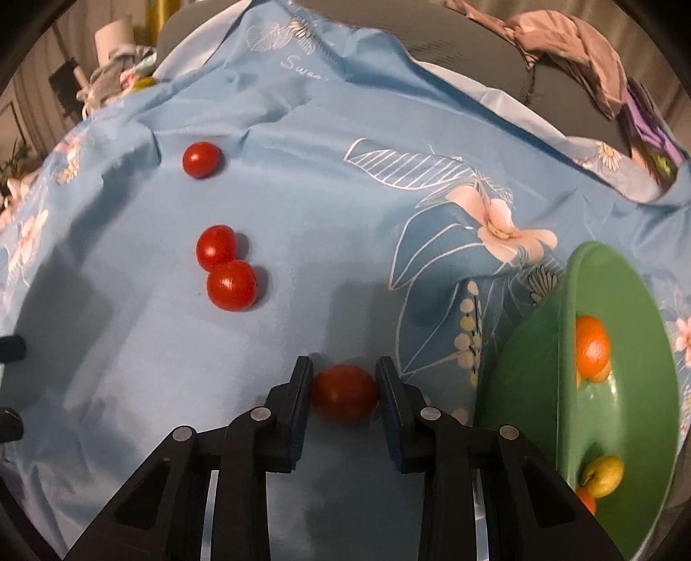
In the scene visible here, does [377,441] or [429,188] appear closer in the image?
[377,441]

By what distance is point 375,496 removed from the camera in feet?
0.323

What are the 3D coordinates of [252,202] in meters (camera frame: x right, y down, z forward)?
(-0.065, -0.067, 0.174)

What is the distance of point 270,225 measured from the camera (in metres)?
0.166

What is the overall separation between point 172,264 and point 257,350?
8.2 cm

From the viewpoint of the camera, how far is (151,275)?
139 millimetres

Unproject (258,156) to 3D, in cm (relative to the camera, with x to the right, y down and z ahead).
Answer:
(-6.7, -11.0, 18.0)

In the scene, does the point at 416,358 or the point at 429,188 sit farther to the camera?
the point at 429,188

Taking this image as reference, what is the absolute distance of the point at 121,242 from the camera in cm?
14.6

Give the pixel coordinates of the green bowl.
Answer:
(544,354)

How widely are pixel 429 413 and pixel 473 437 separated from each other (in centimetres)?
1.8

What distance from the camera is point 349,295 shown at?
15.0 cm

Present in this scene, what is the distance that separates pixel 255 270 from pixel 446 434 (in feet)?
0.427

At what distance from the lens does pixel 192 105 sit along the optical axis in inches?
9.48

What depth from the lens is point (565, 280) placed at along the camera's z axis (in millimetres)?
77

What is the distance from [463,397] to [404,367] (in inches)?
1.48

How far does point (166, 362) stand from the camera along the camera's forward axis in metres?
0.118

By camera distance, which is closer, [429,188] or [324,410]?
[324,410]

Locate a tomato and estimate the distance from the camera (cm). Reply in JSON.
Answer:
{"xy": [344, 394], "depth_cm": 10.3}
